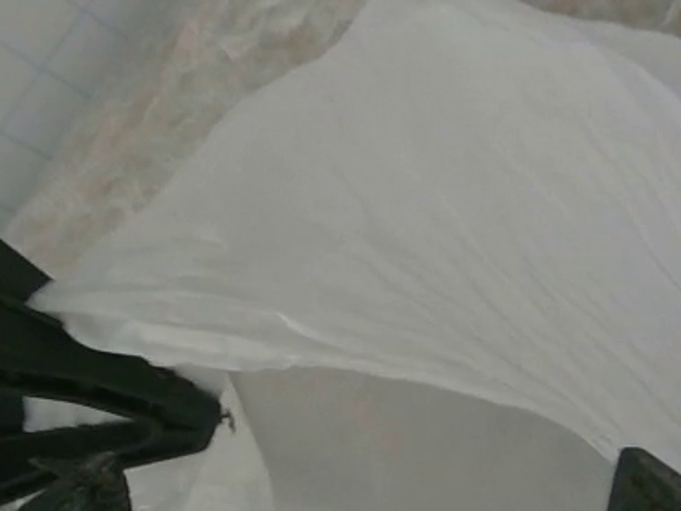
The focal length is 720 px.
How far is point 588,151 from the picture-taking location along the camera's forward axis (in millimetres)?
339

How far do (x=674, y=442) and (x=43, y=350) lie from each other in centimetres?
23.7

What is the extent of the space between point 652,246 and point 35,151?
0.58 meters

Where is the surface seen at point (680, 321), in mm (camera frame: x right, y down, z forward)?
(138, 27, 289)

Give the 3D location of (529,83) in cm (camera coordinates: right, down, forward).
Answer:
(9.8, -8.9, 36.6)

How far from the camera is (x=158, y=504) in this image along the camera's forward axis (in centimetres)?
42.7

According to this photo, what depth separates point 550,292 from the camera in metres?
0.33

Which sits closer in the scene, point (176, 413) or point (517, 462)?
point (176, 413)

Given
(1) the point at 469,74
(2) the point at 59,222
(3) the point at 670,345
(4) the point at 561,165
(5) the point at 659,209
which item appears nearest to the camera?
(3) the point at 670,345

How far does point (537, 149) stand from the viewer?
1.157ft

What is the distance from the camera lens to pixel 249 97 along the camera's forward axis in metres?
0.50

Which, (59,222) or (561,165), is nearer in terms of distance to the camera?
(561,165)

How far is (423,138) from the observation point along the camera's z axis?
384 millimetres

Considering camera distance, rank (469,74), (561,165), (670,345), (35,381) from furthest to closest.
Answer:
1. (469,74)
2. (561,165)
3. (670,345)
4. (35,381)

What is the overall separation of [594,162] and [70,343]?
0.27 m

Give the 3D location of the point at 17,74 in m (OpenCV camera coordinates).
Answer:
(-0.292, -0.164, 0.645)

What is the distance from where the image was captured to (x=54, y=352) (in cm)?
14.0

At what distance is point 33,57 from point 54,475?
58.0 centimetres

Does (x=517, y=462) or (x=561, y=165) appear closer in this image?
(x=517, y=462)

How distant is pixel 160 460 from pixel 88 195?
467 mm

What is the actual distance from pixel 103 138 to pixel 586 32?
1.333 ft

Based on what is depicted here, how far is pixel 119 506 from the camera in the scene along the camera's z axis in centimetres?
9.5

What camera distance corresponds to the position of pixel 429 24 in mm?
408
